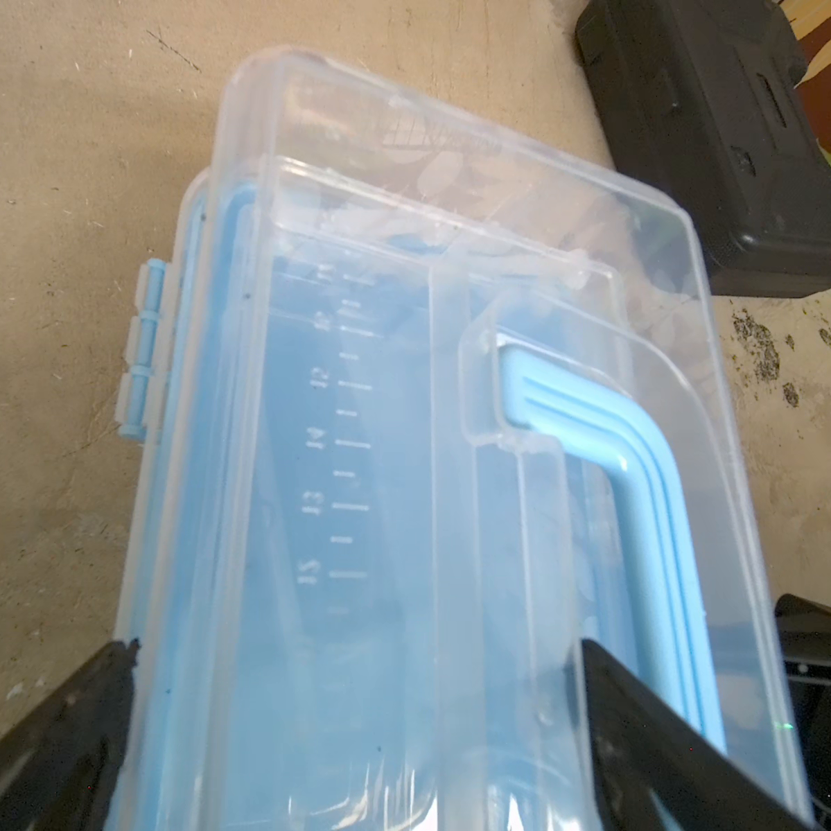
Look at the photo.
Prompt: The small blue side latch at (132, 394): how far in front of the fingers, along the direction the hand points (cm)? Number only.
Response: 5.1

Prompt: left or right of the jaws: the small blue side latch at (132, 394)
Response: left

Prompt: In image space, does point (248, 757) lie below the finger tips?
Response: yes

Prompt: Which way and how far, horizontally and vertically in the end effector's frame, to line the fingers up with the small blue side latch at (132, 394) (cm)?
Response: left 6.1, up 3.5

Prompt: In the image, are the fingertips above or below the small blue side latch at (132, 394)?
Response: below

